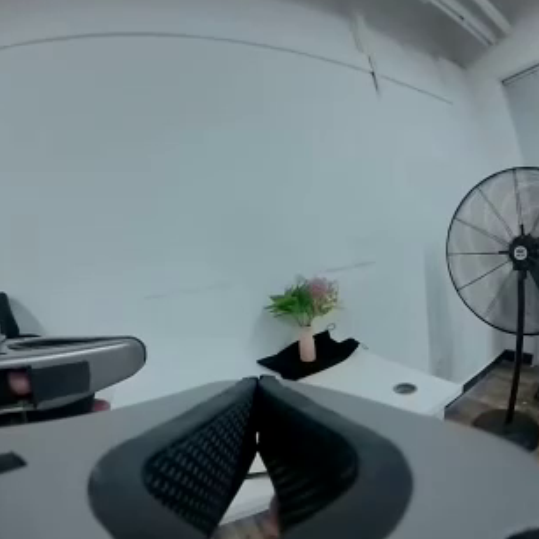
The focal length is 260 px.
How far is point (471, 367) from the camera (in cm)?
152.4
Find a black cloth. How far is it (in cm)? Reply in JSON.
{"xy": [330, 353], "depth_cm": 92.5}
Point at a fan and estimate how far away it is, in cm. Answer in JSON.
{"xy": [495, 258], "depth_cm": 103.8}
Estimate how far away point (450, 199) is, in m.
1.49
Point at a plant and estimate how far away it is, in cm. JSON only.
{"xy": [308, 299], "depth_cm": 91.1}
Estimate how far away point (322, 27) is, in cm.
122.4
